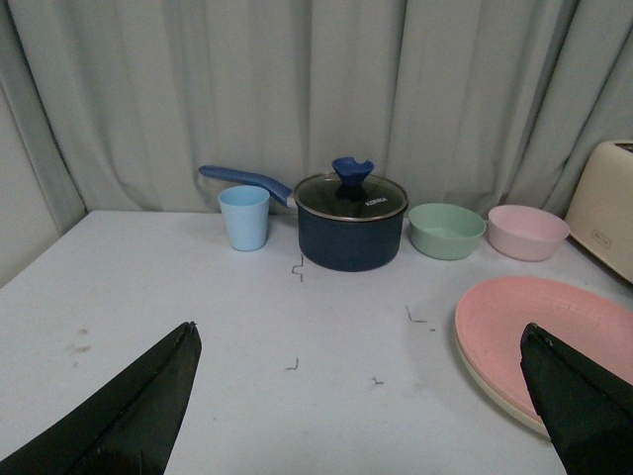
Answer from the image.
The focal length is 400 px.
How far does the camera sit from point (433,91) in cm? 57.0 centimetres
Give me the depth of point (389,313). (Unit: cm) 50.1 centimetres
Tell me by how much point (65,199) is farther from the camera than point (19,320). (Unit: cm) 17.8 centimetres
